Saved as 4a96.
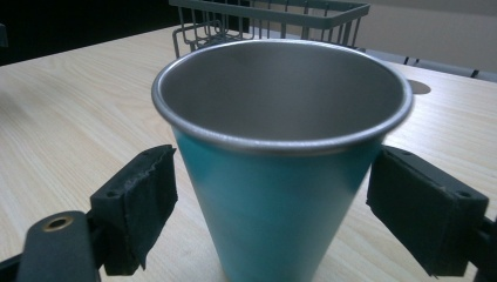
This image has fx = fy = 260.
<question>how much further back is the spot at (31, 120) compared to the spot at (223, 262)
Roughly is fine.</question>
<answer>Approximately 152 mm</answer>
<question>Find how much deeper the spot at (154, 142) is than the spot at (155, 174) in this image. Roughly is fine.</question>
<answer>Approximately 173 mm</answer>
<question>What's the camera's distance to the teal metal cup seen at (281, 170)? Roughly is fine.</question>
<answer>Approximately 54 mm</answer>
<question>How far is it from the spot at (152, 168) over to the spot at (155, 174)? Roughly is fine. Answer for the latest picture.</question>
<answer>Approximately 2 mm</answer>
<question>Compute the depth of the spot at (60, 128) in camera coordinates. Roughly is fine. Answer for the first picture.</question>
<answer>Approximately 272 mm</answer>
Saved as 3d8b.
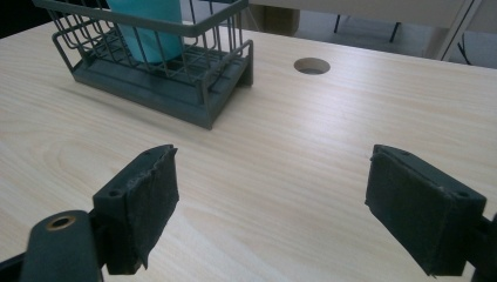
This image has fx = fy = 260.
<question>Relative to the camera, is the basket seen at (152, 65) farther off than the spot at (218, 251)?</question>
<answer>Yes</answer>
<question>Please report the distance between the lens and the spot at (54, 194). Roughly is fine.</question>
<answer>Approximately 215 mm</answer>
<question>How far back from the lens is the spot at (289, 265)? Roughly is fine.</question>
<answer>Approximately 167 mm</answer>
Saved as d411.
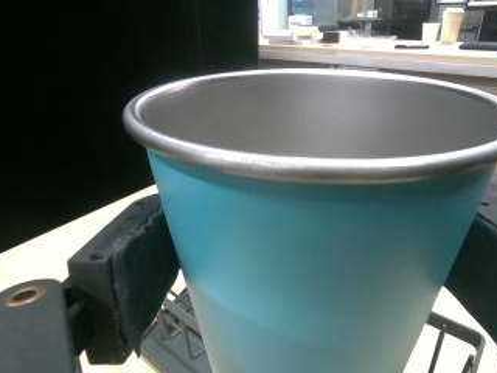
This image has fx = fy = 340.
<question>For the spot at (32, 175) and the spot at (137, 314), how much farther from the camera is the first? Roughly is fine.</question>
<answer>Approximately 896 mm</answer>
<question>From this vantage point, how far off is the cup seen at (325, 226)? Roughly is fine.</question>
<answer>Approximately 50 mm</answer>
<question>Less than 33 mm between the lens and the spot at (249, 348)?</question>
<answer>No</answer>
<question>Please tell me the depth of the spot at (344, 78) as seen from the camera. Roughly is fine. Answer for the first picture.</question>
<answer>Approximately 98 mm</answer>
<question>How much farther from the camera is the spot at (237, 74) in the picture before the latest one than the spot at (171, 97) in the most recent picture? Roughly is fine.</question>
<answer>189 mm</answer>
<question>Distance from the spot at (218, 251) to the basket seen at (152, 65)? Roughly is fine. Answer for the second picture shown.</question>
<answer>Approximately 223 mm</answer>
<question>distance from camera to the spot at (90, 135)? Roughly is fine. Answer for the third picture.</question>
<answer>Approximately 1083 mm</answer>
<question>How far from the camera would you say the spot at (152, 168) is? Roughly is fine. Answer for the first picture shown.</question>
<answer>Approximately 76 mm</answer>
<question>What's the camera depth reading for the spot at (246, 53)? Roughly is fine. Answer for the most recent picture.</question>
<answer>Approximately 1474 mm</answer>
